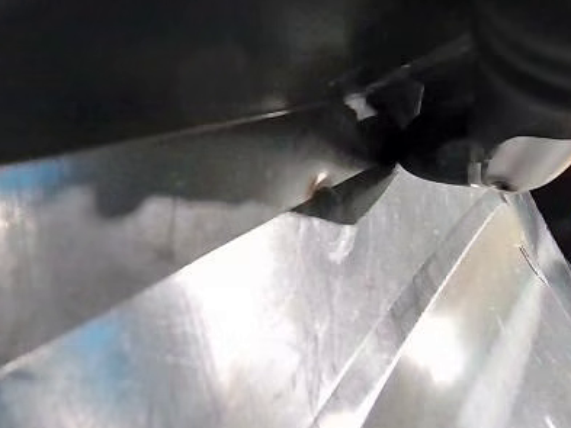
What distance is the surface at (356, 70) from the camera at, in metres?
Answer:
Approx. 0.074 m.
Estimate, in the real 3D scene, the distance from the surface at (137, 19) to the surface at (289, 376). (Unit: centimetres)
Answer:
Approx. 5.7 cm.
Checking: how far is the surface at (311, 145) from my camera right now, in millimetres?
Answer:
Approx. 86 mm.
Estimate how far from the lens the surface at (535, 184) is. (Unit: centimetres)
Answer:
Approx. 7.3 cm.
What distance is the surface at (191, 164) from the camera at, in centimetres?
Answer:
Approx. 6.6 cm.
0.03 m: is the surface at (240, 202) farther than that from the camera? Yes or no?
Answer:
Yes.
